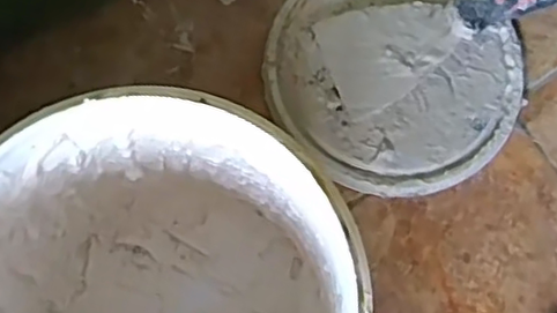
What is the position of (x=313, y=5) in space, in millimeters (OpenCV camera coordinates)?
(25, -107, 516)

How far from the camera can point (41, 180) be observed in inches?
13.92

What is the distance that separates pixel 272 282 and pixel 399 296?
0.084 metres

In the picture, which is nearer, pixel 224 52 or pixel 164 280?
pixel 164 280

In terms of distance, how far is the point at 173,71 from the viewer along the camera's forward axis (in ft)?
1.704

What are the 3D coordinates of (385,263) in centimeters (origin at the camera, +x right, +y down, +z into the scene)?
(7.1, 7.1, 48.4)

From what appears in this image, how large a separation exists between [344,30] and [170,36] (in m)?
0.124

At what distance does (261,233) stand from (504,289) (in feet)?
0.538

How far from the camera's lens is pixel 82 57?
516mm

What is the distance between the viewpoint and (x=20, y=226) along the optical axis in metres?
0.372

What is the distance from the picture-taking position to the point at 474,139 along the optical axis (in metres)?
0.495

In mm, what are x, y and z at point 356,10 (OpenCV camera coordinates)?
(54, -101, 508)

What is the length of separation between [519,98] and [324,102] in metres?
0.134

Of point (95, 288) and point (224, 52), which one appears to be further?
point (224, 52)

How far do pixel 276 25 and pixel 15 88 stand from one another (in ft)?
0.615

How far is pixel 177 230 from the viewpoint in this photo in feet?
1.577

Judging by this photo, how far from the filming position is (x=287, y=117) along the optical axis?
0.495 metres

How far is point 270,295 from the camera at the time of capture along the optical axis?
47.1cm

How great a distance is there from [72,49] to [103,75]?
29mm

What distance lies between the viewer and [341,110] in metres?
0.497
